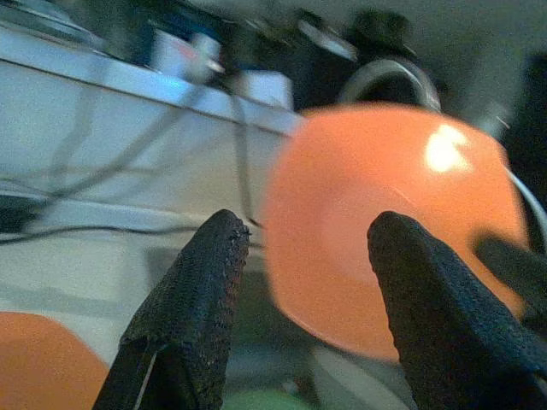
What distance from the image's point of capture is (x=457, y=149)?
0.268m

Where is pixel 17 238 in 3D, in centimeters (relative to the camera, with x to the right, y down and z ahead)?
(-31.4, 3.8, 41.2)

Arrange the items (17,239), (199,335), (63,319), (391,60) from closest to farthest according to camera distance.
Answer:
(199,335), (63,319), (17,239), (391,60)

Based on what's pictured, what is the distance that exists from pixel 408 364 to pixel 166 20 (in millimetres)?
582

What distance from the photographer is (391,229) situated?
93 millimetres

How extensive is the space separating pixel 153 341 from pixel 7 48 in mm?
501

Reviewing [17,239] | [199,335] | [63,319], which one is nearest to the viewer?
[199,335]

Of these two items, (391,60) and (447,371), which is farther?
(391,60)

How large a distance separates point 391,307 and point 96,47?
0.473m

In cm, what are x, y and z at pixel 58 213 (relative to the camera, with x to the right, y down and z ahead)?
(-29.9, 0.9, 46.5)

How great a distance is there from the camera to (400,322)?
0.079 meters

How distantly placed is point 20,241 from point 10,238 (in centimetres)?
1.0

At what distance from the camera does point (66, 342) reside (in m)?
0.262

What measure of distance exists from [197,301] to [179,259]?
0.015 metres

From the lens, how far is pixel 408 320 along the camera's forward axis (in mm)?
75

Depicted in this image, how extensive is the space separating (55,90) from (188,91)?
0.546 ft

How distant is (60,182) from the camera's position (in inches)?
18.07

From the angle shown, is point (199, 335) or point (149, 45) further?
point (149, 45)

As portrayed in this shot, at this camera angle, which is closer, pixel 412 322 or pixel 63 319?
pixel 412 322

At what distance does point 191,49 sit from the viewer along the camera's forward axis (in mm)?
520

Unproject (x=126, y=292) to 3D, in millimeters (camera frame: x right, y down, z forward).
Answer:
(-163, 92, 370)

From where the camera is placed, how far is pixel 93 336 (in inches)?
11.53

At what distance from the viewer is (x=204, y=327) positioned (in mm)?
62
